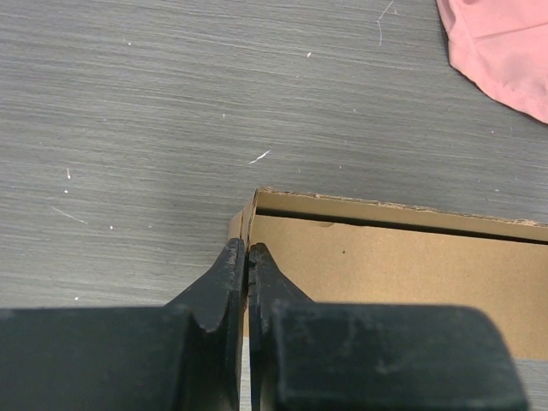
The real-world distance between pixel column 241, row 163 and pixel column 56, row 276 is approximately 8 in.
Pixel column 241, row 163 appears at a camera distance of 15 in.
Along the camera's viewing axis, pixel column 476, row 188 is 16 in out.
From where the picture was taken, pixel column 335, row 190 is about 15 in away.
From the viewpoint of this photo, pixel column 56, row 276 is 13 in away.
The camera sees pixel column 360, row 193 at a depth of 15 in.
